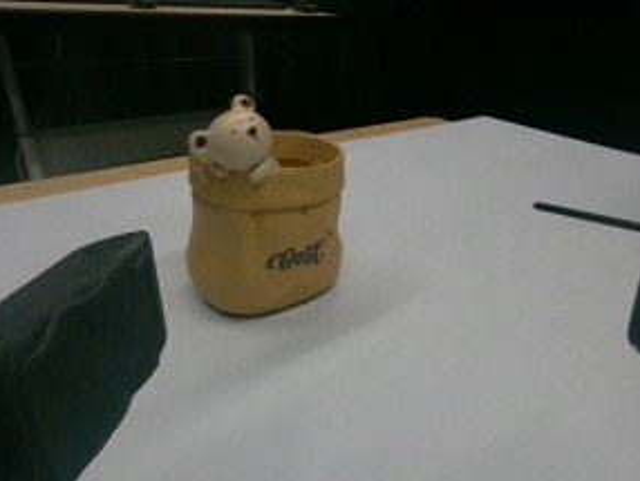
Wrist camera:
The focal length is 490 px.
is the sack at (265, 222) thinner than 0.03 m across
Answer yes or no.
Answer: no
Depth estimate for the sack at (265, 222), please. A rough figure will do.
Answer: About 23 cm.
